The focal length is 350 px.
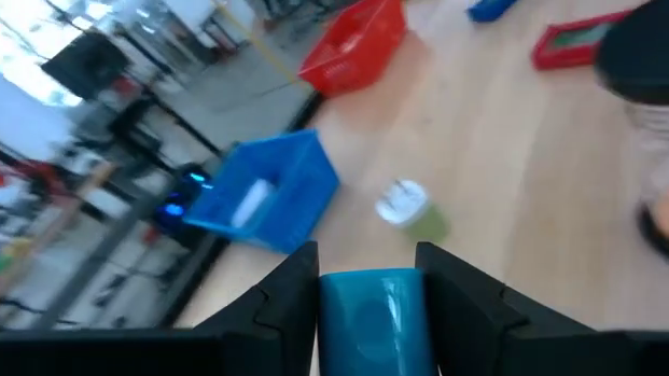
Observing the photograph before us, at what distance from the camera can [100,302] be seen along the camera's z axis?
255.9 cm

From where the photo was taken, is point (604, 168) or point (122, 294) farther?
point (122, 294)

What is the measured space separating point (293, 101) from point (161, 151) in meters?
1.162

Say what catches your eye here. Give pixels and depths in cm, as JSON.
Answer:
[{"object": "blue roll", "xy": [375, 318], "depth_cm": 8.0}]

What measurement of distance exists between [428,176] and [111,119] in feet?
9.296

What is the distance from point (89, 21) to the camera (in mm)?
3281

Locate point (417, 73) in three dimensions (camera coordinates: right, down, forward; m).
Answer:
(0.091, -0.125, 0.385)

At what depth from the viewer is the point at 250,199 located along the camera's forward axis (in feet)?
1.223

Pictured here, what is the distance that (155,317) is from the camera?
35.7cm

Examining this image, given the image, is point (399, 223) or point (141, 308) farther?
point (141, 308)

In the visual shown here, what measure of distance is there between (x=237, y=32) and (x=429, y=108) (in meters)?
4.683

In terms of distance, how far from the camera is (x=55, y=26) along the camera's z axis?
3139 mm

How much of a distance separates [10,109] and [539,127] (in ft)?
13.340

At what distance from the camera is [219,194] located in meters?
0.393

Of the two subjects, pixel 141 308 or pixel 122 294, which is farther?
pixel 122 294

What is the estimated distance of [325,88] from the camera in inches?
18.88

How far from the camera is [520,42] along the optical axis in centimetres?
30.7

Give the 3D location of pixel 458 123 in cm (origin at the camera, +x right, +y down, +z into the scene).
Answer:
(10.2, -5.3, 28.9)
